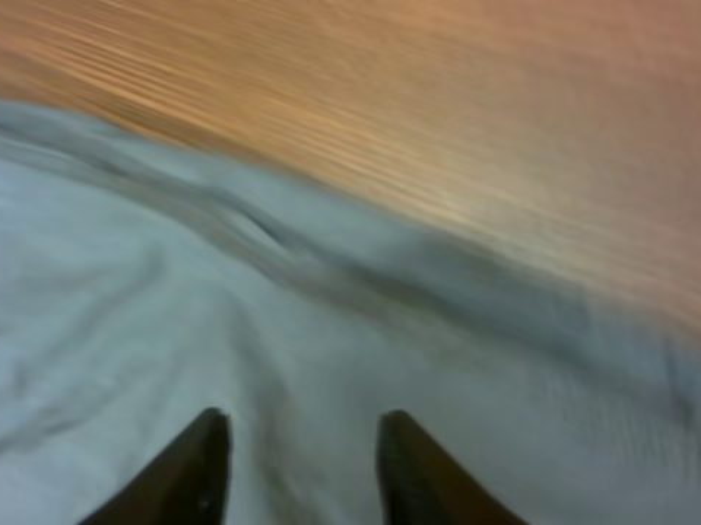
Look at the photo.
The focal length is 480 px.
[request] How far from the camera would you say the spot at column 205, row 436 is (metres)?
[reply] I'd estimate 0.077m.
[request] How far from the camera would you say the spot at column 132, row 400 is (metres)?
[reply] I'd estimate 0.210m.
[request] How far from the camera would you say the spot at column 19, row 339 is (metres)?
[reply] I'd estimate 0.222m.
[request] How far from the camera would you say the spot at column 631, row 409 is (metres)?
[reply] I'd estimate 0.186m.
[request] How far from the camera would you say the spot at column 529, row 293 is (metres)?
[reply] I'd estimate 0.196m.
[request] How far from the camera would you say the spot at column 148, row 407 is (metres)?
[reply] I'd estimate 0.209m.
